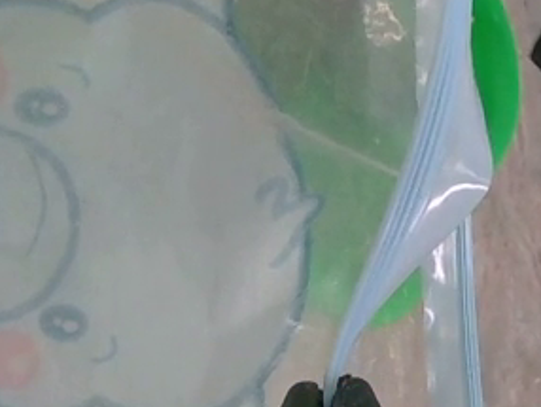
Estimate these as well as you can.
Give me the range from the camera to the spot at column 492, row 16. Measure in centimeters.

I'd say 45.3 centimeters.

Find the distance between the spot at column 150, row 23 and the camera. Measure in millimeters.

Estimated at 338 millimeters.

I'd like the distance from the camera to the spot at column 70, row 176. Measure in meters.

Around 0.325 meters.

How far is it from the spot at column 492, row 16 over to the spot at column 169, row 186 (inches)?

9.5 inches

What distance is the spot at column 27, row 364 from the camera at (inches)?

It's 12.3 inches away.

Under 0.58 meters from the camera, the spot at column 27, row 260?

Yes

